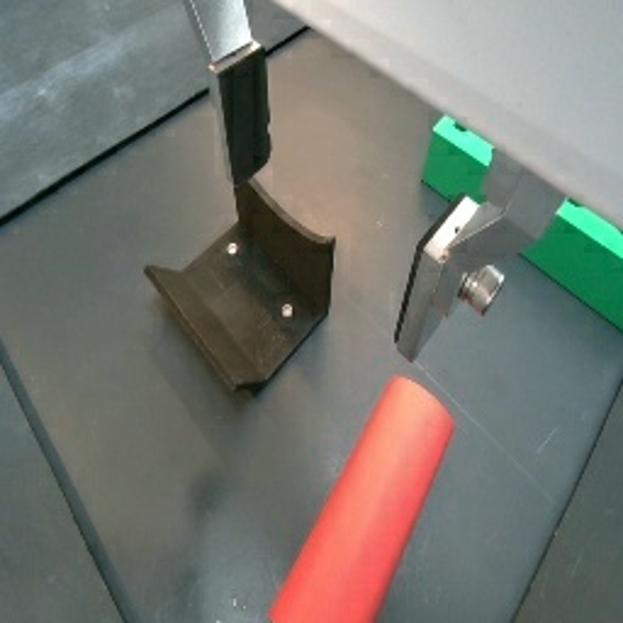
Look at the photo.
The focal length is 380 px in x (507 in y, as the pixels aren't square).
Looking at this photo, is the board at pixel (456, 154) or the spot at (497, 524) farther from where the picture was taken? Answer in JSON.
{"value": "board at pixel (456, 154)"}
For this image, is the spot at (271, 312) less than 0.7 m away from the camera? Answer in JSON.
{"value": true}
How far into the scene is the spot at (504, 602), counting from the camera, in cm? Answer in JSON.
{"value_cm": 24.8}
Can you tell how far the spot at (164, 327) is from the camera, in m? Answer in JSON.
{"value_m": 0.338}
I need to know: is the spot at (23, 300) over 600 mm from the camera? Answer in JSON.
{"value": false}
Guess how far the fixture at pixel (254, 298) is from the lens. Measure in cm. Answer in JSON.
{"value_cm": 34.3}
